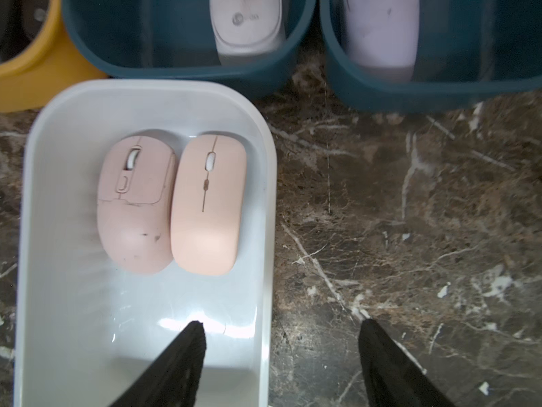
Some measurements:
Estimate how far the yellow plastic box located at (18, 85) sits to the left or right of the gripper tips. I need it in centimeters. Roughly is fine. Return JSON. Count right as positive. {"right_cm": -20}
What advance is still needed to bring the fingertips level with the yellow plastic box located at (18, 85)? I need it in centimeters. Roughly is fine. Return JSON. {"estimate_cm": 12}
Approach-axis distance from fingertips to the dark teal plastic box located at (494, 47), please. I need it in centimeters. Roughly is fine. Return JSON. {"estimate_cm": 16}
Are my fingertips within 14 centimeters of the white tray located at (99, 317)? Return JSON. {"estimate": false}
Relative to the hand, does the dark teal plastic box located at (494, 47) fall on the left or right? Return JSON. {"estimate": "right"}
